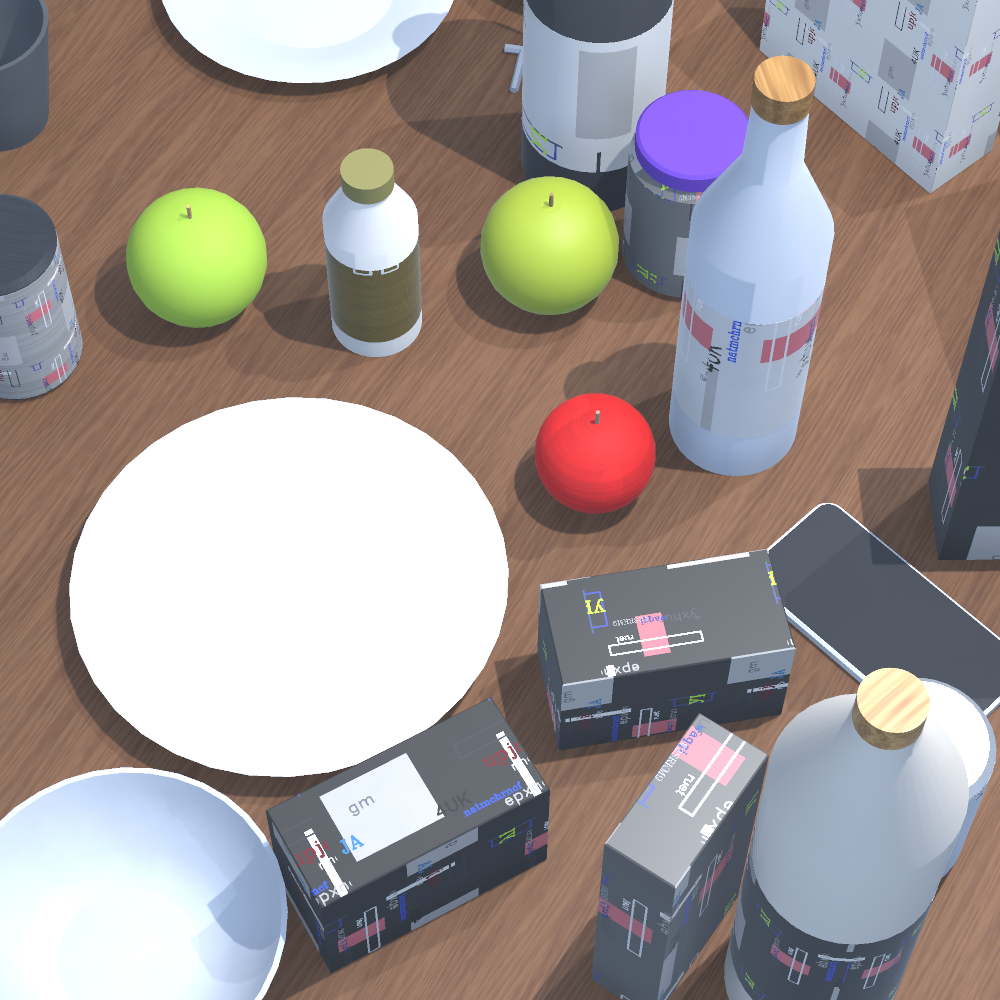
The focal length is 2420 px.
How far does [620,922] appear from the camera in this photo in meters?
1.170

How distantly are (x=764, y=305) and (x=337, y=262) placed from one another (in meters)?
0.264

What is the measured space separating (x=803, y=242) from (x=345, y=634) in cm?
33.7

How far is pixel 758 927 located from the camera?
1.143 m

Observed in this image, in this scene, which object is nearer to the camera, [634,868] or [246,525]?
[634,868]

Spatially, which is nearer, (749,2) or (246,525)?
(246,525)

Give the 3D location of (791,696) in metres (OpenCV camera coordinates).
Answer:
(0.162, 0.109, 1.343)

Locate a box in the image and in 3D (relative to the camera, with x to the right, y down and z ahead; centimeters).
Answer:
(663, 648), at (8.6, 7.8, 127.1)

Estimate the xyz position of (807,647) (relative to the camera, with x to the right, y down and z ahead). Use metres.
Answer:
(0.173, 0.083, 1.359)

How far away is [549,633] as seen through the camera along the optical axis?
1.281 m

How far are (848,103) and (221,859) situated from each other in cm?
64.0

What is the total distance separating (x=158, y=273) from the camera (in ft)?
4.657

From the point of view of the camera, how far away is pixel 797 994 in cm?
116.5

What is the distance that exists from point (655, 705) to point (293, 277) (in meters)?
0.381

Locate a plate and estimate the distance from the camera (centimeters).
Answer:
(288, 586), 137.4 centimeters

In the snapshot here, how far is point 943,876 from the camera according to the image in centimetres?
128.1

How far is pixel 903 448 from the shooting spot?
4.692 ft

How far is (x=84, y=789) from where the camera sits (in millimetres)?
1264

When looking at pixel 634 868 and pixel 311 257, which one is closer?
pixel 634 868
